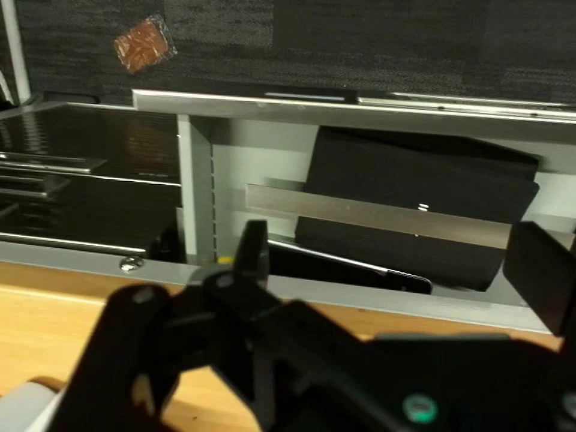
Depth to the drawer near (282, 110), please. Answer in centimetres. 38.8cm
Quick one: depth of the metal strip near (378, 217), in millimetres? 448mm
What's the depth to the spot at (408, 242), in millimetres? 446mm
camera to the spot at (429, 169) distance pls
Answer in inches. 16.7in
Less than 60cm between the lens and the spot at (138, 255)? yes
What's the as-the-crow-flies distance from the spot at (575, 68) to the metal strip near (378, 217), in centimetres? 106.4cm
